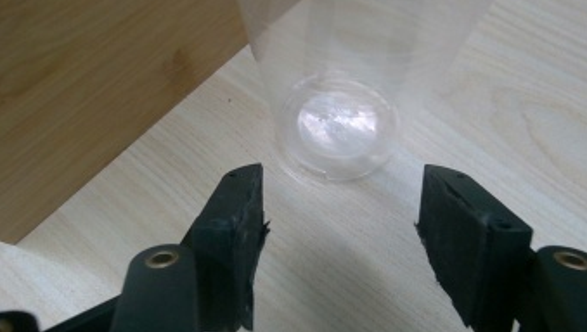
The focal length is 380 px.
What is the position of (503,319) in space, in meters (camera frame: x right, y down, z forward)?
(0.041, 0.030, 0.072)

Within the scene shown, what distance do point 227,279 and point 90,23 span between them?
0.09 meters

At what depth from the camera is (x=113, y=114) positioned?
5.29 inches

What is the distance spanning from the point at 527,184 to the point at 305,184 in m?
0.09

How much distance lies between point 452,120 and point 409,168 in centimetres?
3.0

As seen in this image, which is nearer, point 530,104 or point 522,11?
point 530,104

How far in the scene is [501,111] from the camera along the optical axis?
0.15 m

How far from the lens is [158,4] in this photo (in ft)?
0.40

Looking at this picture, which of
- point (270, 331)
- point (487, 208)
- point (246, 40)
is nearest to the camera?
point (487, 208)

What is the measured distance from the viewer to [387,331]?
0.12 m

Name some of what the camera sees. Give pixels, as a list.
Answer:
- cup (350, 56)

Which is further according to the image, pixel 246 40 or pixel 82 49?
pixel 246 40

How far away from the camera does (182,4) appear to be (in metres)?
0.13

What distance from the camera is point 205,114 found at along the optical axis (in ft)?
0.51

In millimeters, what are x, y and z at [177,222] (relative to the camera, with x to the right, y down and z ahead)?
(-41, 20, 137)

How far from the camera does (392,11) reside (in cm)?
6.1

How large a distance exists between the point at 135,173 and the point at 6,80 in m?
0.06

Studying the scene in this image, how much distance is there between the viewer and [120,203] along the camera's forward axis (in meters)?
0.14
